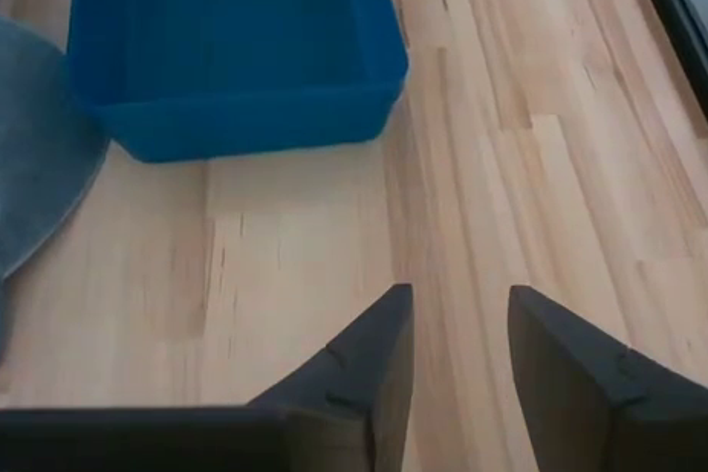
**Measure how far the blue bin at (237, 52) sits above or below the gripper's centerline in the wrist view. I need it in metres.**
0.044 up

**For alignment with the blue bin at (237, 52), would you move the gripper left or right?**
left

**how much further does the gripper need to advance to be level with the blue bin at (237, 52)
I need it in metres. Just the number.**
0.291

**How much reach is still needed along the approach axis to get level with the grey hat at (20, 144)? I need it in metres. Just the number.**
0.174

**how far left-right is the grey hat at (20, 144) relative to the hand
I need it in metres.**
0.234 left

